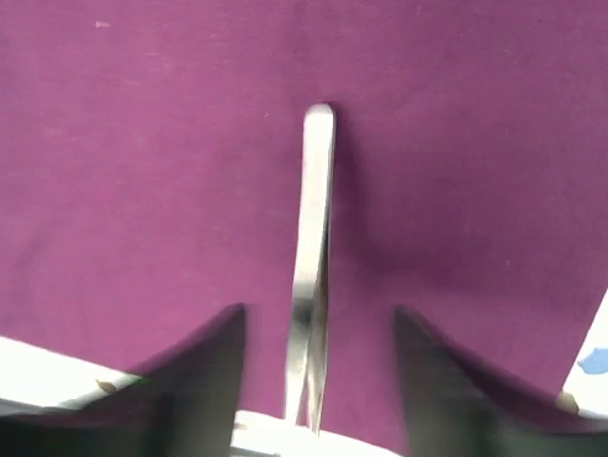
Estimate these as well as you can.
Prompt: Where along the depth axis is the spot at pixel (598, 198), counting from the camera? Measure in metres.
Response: The spot at pixel (598, 198) sits about 0.129 metres away.

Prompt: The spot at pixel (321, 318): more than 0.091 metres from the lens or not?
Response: Yes

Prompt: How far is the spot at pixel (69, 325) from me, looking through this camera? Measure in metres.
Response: Approximately 0.242 metres.

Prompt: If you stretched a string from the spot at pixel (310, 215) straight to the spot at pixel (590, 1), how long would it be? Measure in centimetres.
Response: I get 9.3 centimetres.

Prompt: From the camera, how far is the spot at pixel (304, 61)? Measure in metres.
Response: The camera is 0.138 metres from the spot at pixel (304, 61).

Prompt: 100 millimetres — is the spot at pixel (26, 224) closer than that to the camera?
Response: No

